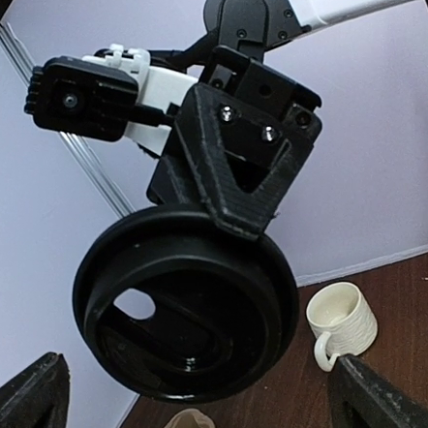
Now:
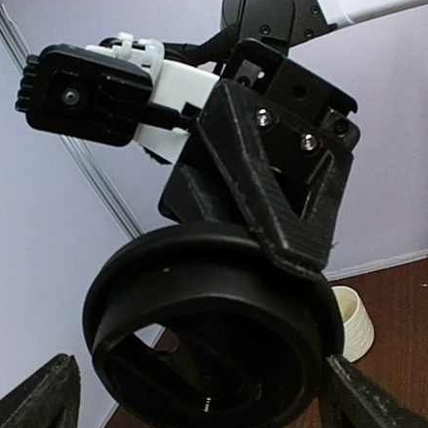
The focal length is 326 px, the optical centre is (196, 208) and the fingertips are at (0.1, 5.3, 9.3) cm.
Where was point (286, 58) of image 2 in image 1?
[252, 62]
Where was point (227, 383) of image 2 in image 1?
[202, 341]
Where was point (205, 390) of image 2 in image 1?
[184, 351]
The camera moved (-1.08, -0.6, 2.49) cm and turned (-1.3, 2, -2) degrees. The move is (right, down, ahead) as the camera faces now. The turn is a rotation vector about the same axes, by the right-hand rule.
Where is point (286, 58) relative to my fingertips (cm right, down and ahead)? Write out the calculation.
Match in image 1: (252, 62)
Lens distortion: too large to triangulate
Depth by eye ≈ 13.2 cm
Right of the camera ≈ 4.0 cm
Down from the camera ≈ -6.7 cm
Offset = (right, down, depth) − fingertips = (4.0, -6.7, 13.2) − (0.1, 5.3, 9.3) = (3.9, -12.0, 3.9) cm
Between the fingers? no
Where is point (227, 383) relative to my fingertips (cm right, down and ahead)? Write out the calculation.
Match in image 1: (202, 341)
Lens distortion: too large to triangulate
Depth by eye ≈ 8.9 cm
Right of the camera ≈ 0.9 cm
Down from the camera ≈ 5.3 cm
Offset = (right, down, depth) − fingertips = (0.9, 5.3, 8.9) − (0.1, 5.3, 9.3) = (0.8, 0.0, -0.4) cm
Between the fingers? yes
